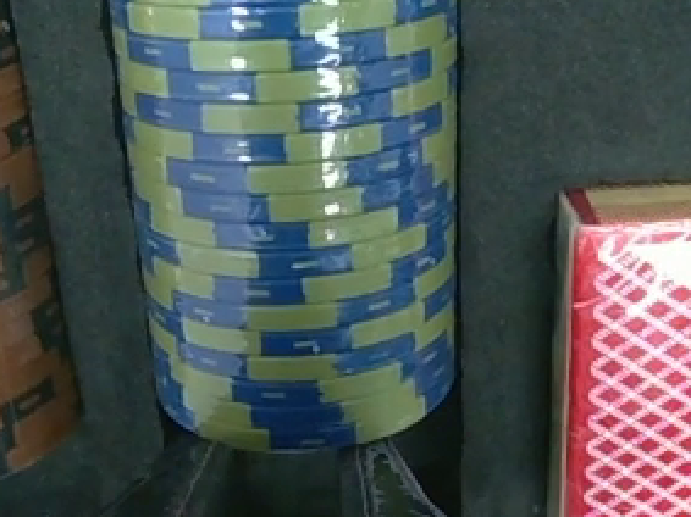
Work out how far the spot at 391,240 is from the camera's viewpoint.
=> 4.6 in
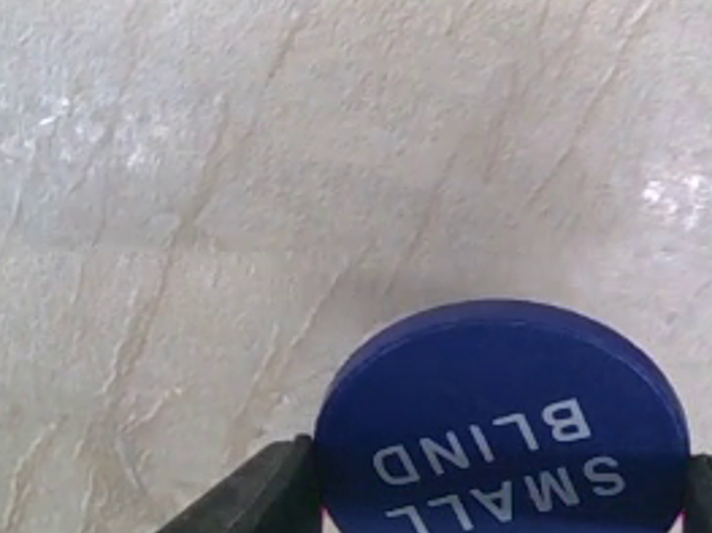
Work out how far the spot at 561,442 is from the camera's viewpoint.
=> 5.5 in
